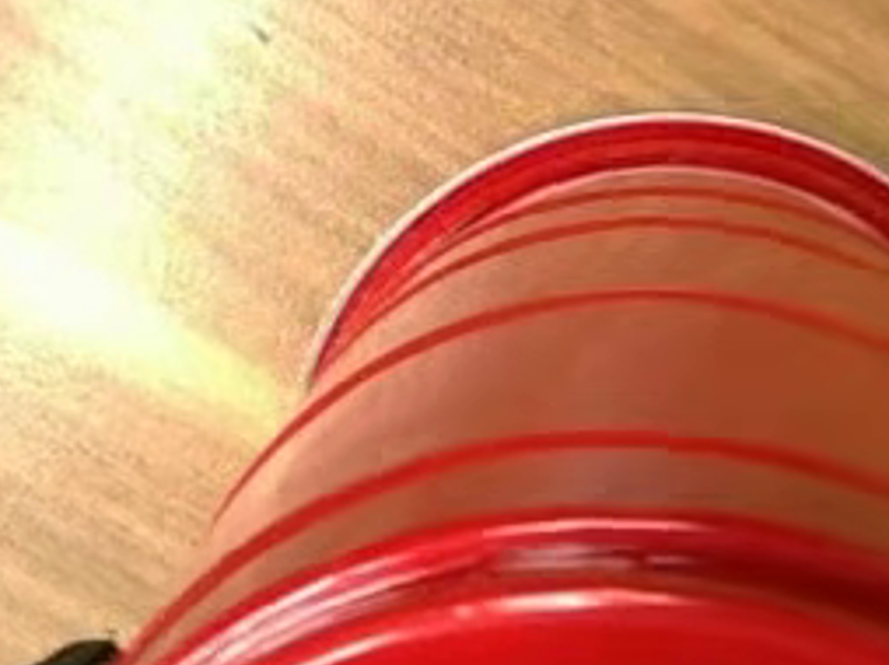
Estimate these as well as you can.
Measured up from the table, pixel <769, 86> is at 0.0 centimetres.
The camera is 16.8 centimetres above the table.
